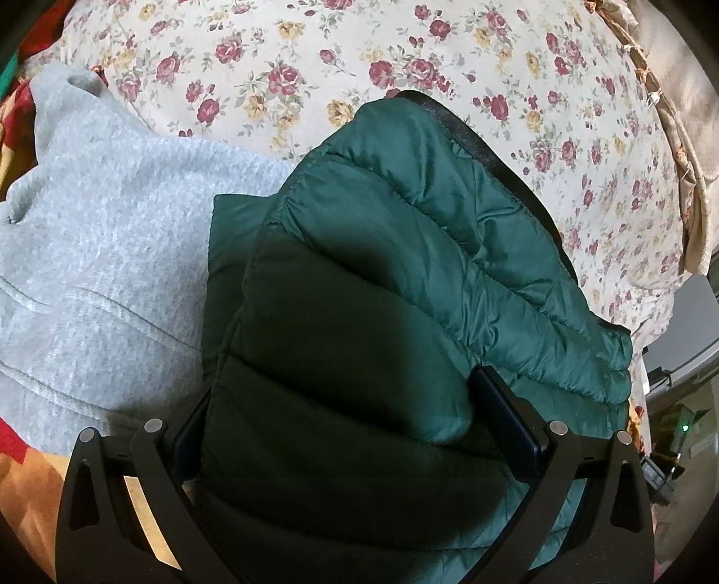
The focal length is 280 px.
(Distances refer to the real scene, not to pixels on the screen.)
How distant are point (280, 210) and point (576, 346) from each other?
0.174 m

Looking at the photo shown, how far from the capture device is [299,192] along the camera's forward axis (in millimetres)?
92

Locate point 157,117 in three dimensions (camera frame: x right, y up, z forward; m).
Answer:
(-0.164, 0.147, 0.150)

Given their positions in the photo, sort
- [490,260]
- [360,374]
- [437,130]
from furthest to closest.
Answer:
[490,260], [437,130], [360,374]

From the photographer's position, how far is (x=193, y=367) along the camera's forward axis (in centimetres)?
11.2

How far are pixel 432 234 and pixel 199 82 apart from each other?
221mm

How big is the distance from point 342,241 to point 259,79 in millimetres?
181

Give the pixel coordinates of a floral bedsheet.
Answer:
(449, 53)

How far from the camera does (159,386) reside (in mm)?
95

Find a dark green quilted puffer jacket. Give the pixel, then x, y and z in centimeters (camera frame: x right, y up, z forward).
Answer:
(405, 270), at (1.7, 0.8, 9.5)

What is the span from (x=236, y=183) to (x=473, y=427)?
0.180 m

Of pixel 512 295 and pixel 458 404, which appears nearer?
pixel 458 404

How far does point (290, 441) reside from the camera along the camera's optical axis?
0.221 feet

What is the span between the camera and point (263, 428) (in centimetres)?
6.8

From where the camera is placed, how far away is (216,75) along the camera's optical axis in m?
0.150

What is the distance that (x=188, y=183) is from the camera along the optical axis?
0.134m

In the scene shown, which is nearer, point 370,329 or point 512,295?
point 370,329

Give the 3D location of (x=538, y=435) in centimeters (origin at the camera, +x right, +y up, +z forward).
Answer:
(5.4, -4.2, 6.1)

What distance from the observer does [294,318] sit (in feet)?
0.259

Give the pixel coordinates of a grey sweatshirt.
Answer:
[103, 248]
